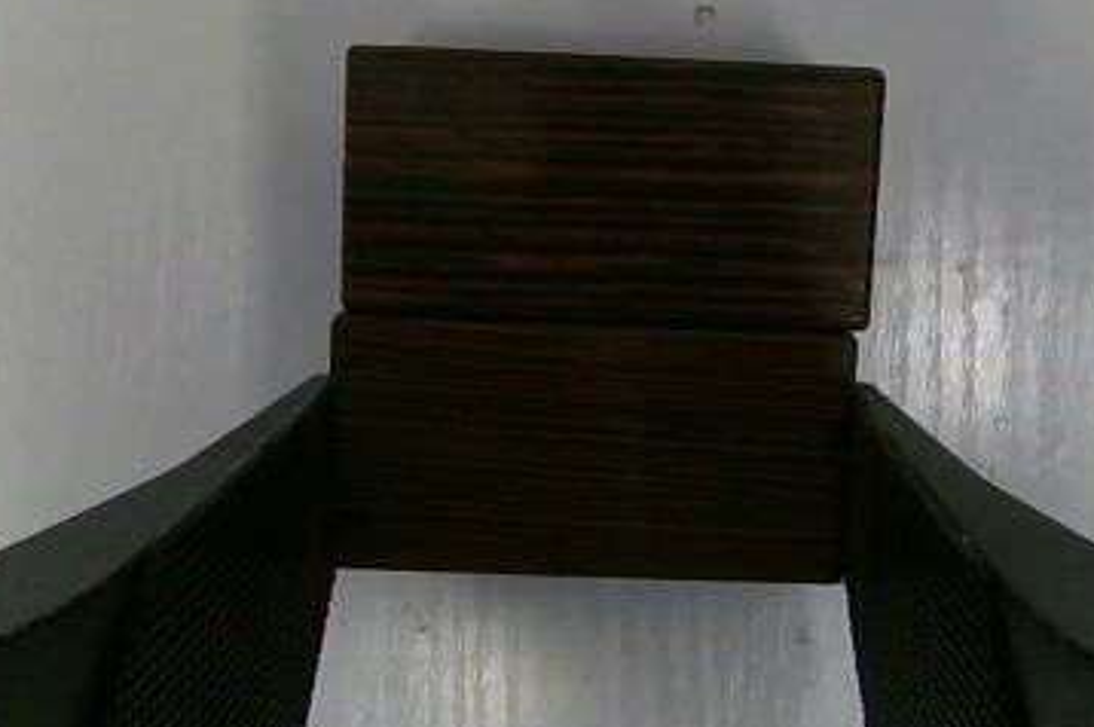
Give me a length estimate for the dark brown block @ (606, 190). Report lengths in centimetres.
around 5.9 centimetres
